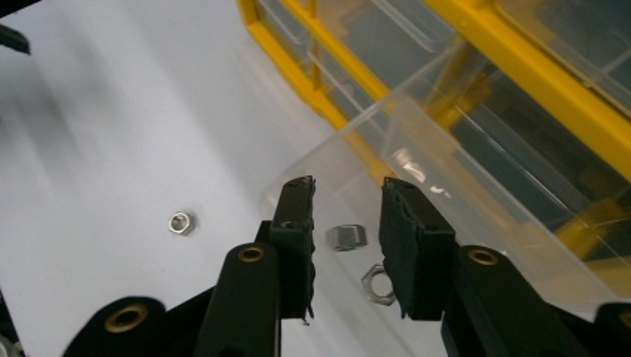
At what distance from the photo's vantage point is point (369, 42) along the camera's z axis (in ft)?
0.72

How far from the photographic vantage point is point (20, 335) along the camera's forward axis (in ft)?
0.97

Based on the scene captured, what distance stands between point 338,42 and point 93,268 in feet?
1.02

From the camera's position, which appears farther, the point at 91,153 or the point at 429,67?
the point at 91,153

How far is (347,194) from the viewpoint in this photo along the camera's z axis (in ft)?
1.07

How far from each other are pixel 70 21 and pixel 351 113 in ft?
1.35

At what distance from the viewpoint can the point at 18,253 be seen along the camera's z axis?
1.058 feet

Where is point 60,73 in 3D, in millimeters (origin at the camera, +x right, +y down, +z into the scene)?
(-318, -131, 401)

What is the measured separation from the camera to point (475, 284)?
2.37 inches

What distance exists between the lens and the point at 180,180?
342 millimetres

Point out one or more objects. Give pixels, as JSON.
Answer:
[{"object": "drawer", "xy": [357, 142]}]

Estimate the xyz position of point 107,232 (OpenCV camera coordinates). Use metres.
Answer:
(-0.210, 0.055, 0.326)

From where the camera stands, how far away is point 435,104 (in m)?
0.20

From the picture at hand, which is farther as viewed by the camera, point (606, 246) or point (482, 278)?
point (606, 246)

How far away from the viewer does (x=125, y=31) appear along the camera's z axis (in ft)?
1.38

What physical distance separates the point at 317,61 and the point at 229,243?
0.620 feet

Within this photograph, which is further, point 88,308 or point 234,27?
point 234,27

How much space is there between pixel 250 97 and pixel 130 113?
0.14 meters
